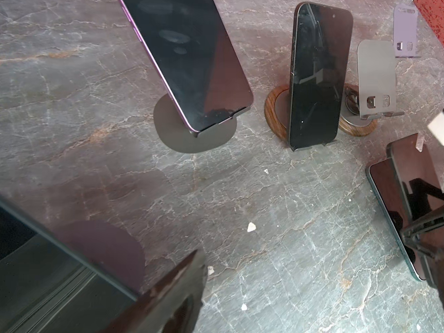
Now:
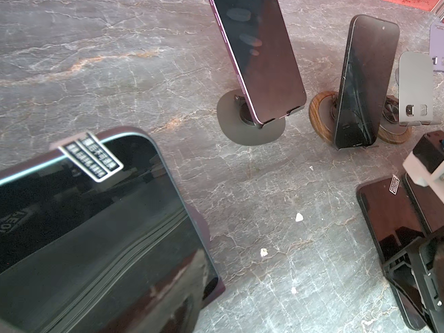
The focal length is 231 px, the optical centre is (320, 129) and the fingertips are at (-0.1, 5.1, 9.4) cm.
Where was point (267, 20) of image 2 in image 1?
[195, 12]
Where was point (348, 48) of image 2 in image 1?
[294, 40]
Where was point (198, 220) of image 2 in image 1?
[130, 246]
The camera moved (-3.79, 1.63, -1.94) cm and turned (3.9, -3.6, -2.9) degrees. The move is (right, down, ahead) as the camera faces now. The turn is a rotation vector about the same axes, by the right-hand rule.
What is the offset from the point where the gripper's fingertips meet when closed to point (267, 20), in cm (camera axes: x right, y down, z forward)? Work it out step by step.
Same point in image 1: (195, 12)
Lens distortion: small
Without the rotation = (195, 12) rotated by (-3.9, 3.6, 2.9) degrees = (222, 29)
Shift in x = 222 - 267 = -45 px
Pixels from centre = 222 - 320 = -98 px
Depth = (focal length × move right - pixels from centre × move ahead) / shift = (231 × (-3.79) - (-98) × (-1.94)) / (-45) = (-875.49 - 190.12) / (-45) = -1065.61 / (-45) = 23.7 cm
Right of the camera ≈ -5.5 cm
Down from the camera ≈ -10.4 cm
From the fingertips = (right, down, depth) - fingertips = (-5.5, -10.4, 23.7) - (-0.1, 5.1, 9.4) = (-5.4, -15.5, 14.3) cm
Between the fingers? no
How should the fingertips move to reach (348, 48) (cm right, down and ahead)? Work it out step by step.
Same point in image 1: (294, 40)
Lens distortion: small
Without the rotation = (294, 40) rotated by (-3.9, 3.6, 2.9) degrees = (313, 57)
Shift in x = 313 - 348 = -35 px
Pixels from centre = 313 - 320 = -7 px
Depth = (focal length × move right - pixels from centre × move ahead) / shift = (231 × (-3.79) - (-7) × (-1.94)) / (-35) = (-875.49 - 13.58) / (-35) = -889.07 / (-35) = 25.4 cm
Right of the camera ≈ 3.1 cm
Down from the camera ≈ -8.3 cm
From the fingertips = (right, down, depth) - fingertips = (3.1, -8.3, 25.4) - (-0.1, 5.1, 9.4) = (3.2, -13.4, 16.0) cm
Between the fingers? no
